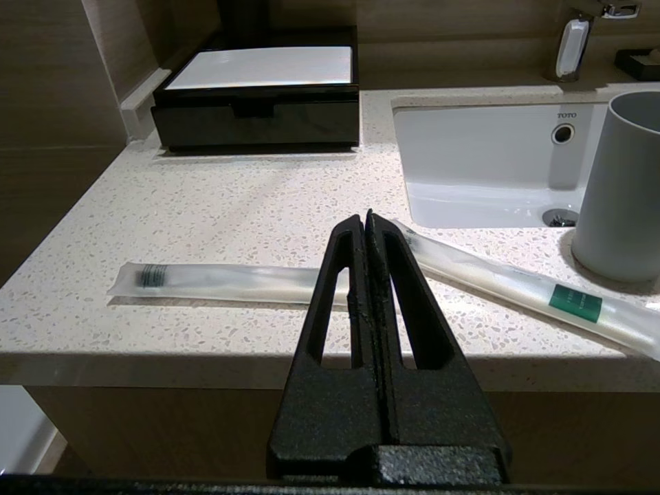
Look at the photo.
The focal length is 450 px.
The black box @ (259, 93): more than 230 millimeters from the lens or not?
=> yes
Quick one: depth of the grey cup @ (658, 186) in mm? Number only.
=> 258
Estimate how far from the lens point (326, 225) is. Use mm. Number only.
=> 376
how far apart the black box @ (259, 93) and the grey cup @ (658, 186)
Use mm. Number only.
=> 349
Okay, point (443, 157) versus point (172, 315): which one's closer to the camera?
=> point (172, 315)
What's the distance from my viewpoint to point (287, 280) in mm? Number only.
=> 313
